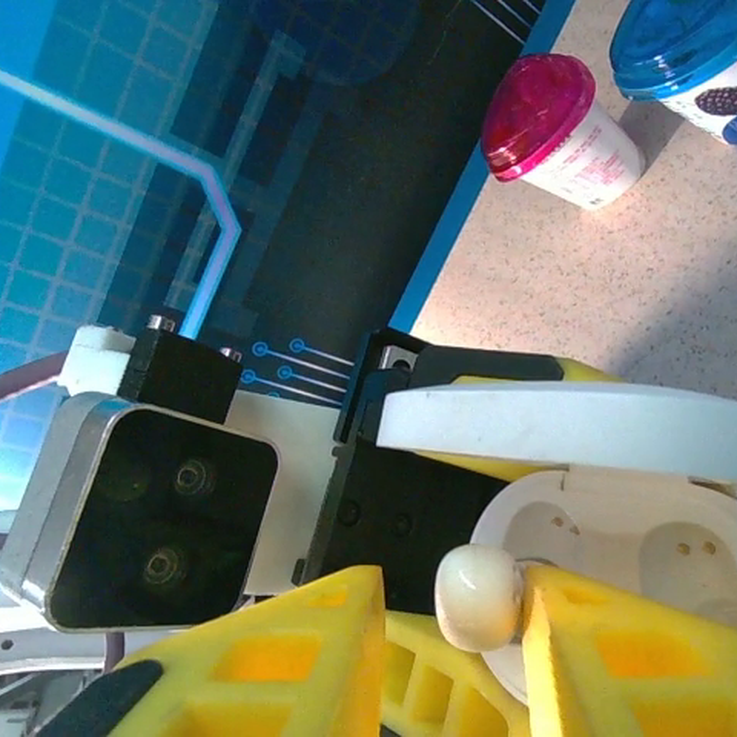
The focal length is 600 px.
If the robot exchanged the positions of the blue-lidded cup seen at (705, 52) and the pink-lidded cup seen at (559, 129), would the pink-lidded cup seen at (559, 129) appear on the right or left of the blue-lidded cup seen at (705, 52)?

right

Suppose the pink-lidded cup seen at (559, 129) slid a tiny bit right within the picture. Would its on-screen distance from the blue-lidded cup seen at (705, 52) grow?

no

